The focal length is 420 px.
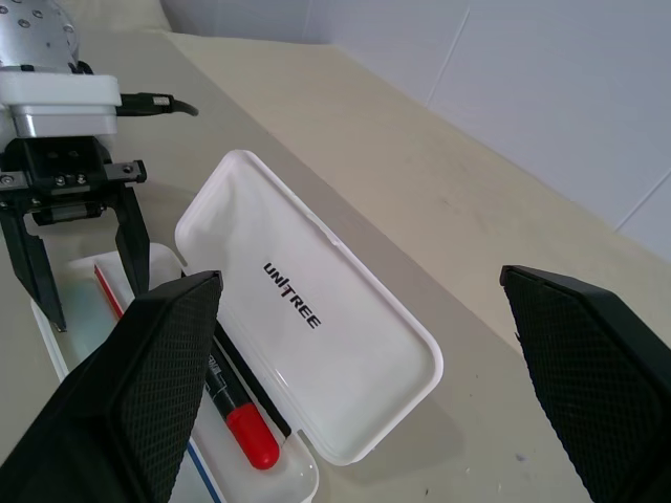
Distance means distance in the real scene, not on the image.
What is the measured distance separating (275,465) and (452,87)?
0.747 meters

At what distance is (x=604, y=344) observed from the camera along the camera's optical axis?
0.066 meters

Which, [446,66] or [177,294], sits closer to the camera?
[177,294]

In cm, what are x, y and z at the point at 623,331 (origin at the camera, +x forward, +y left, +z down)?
(6.5, -4.7, 1.3)

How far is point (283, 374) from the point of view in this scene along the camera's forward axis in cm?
24.4

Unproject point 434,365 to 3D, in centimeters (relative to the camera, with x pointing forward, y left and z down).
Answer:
(20.3, -5.1, 5.6)

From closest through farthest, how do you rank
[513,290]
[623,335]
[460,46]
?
1. [623,335]
2. [513,290]
3. [460,46]

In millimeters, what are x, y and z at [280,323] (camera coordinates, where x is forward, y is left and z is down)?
(252, 30, 44)

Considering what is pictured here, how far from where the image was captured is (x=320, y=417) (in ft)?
0.746

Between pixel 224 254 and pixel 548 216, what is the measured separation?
0.496 meters

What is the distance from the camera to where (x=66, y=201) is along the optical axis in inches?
9.40

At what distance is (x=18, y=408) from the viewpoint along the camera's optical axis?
210mm

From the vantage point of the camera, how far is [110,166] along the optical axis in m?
0.240

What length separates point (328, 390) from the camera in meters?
0.229

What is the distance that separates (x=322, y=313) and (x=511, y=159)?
633 millimetres

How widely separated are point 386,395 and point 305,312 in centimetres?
6.6

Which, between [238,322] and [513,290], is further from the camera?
[238,322]

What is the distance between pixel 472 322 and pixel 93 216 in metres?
0.312

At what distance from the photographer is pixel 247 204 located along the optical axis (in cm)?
27.5

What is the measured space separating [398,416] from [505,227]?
38.6cm

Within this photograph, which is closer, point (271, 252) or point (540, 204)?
point (271, 252)

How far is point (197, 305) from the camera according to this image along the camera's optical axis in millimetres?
86

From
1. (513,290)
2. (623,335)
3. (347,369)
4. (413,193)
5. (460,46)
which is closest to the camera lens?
(623,335)
